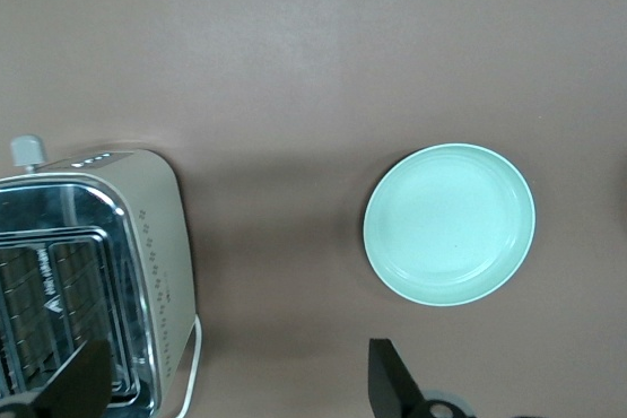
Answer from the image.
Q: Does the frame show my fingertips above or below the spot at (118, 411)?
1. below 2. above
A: 2
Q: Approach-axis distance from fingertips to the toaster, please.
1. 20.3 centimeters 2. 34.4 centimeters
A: 1
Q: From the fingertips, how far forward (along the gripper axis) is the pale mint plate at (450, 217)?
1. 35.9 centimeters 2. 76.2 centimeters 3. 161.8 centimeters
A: 1
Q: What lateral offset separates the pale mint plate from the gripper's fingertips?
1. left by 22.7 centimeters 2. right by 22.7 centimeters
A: 2
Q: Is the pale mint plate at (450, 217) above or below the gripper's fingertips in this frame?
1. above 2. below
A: 1
